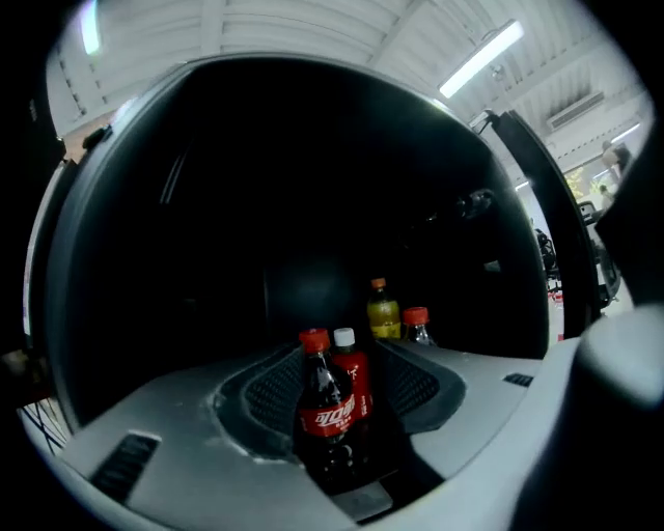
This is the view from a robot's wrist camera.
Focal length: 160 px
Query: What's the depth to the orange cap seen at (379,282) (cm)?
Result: 28.1 cm.
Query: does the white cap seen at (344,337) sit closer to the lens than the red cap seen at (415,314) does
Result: No.
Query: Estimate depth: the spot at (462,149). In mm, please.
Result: It's roughly 127 mm from the lens.
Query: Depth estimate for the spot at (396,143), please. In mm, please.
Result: Estimated at 132 mm.
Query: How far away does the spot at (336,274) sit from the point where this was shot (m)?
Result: It's 0.328 m away.
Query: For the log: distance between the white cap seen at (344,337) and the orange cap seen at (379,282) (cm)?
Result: About 12.2 cm, straight-line.
